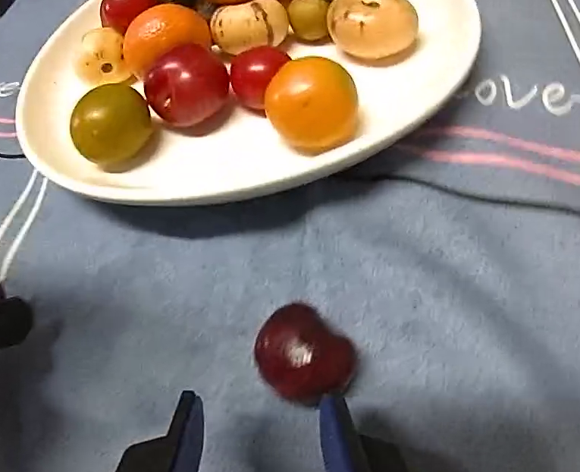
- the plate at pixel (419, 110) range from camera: 166 millimetres
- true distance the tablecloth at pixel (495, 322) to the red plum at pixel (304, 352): 68 millimetres
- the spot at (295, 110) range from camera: 179 millimetres
